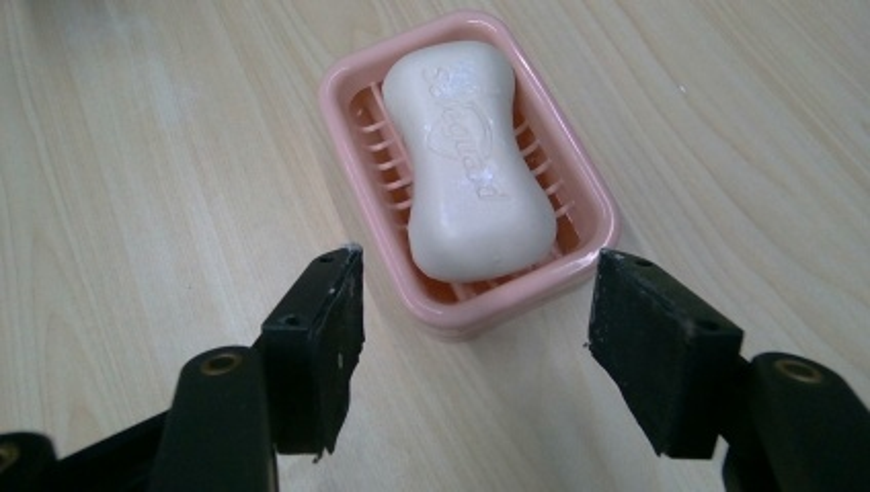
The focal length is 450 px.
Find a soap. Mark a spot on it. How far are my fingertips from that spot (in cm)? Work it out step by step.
Where the fingertips would meet: pixel (469, 280), depth ≈ 11.2 cm
Soap: pixel (466, 162), depth ≈ 14.9 cm
Ahead = object depth − fingertip depth = 14.9 − 11.2 = 3.7 cm
Right of the fingertips ≈ 0.2 cm
Down from the fingertips ≈ -3.6 cm
Distance = √(ahead² + right² + down²) = √(3.7² + 0.2² + (-3.6)²) = 5.2 cm
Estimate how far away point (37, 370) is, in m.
0.19
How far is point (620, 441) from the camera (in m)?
0.16
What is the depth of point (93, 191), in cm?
21.0
